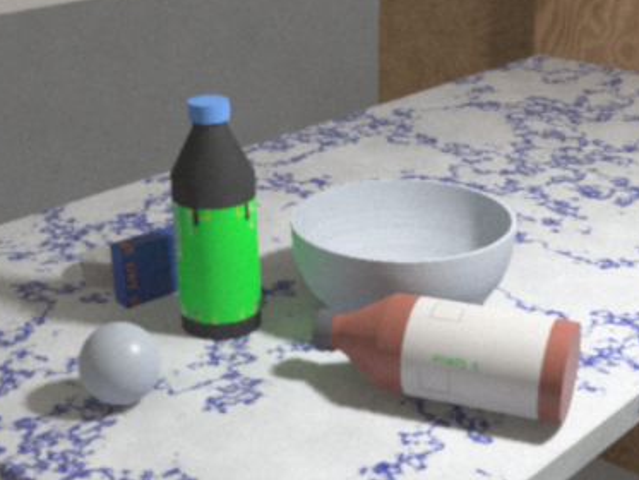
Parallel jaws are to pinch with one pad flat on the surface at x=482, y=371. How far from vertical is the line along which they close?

76 degrees

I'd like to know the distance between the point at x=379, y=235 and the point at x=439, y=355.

25.2 centimeters

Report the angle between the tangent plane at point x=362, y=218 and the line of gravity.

15 degrees

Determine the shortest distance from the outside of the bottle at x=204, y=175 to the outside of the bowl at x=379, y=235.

2.7 centimeters

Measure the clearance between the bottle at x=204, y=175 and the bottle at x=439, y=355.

7.6 centimeters

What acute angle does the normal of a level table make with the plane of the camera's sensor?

23 degrees

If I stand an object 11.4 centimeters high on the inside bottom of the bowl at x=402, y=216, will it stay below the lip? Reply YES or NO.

NO

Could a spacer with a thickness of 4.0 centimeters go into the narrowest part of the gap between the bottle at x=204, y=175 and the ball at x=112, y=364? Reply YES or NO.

YES

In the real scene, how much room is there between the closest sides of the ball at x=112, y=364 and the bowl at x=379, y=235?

13.6 centimeters

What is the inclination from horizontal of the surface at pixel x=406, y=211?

78 degrees

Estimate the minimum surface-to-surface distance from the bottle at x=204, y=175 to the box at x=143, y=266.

3.8 centimeters

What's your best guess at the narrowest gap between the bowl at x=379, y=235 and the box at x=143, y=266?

9.0 centimeters

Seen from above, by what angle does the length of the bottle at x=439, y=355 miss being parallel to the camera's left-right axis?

22 degrees

